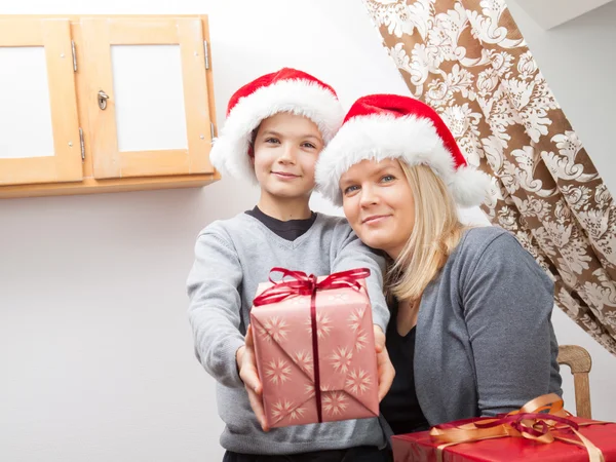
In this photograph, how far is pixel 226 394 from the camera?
4.37ft

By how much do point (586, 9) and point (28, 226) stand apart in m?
1.67

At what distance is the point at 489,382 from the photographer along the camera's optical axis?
1.21m

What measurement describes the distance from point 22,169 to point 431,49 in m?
1.11

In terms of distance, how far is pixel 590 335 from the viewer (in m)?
2.23

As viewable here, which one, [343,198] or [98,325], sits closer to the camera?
[343,198]

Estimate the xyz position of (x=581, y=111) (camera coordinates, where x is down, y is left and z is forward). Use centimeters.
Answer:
(-34, -77, 199)

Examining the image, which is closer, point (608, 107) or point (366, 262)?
point (366, 262)

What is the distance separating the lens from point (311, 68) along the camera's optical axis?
2.29 metres

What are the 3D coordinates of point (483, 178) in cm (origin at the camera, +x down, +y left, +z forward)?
(-11, -36, 145)

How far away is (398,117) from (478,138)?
48cm

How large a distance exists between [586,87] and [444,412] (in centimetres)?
115

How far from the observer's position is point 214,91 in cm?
211

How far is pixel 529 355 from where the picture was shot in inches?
47.1

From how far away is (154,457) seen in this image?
2156mm

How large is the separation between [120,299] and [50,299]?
204 millimetres

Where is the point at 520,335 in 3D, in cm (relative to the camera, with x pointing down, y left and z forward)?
(18, -36, 120)

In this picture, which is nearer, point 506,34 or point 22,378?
point 506,34

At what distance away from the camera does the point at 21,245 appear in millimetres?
2109

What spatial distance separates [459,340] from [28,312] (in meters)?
1.39

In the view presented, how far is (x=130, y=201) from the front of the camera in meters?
2.17
